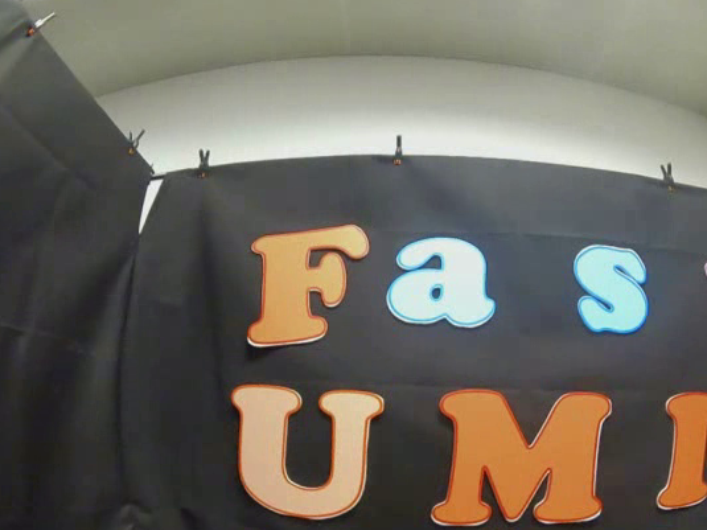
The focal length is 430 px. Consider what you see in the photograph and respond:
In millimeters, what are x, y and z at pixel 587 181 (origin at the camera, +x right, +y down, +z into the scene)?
(522, -244, 851)

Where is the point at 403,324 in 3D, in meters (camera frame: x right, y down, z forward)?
(0.095, 0.127, 0.789)

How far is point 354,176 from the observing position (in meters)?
0.982

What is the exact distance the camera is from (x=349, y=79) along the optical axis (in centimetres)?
181.3

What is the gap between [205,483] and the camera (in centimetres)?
73.9

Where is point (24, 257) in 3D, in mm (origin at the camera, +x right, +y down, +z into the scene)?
(-595, -58, 602)

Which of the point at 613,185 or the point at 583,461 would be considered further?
the point at 613,185

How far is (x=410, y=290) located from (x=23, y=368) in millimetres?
746

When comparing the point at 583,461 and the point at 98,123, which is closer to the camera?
the point at 583,461

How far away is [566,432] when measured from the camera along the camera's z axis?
0.637 m

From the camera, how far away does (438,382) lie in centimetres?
73.0

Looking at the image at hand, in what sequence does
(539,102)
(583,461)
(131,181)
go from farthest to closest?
(539,102) > (131,181) > (583,461)

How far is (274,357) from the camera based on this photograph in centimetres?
81.7

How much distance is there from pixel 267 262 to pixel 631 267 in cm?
77.3

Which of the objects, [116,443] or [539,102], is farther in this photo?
[539,102]

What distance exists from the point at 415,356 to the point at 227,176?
2.322 feet

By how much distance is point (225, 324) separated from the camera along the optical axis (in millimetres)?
871

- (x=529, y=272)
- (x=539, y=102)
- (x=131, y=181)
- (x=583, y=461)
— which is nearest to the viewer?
(x=583, y=461)

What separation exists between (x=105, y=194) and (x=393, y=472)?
3.111 ft

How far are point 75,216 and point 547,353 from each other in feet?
3.311

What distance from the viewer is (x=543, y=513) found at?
23.12 inches

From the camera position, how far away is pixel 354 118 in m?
1.714

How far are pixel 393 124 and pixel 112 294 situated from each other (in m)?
1.289
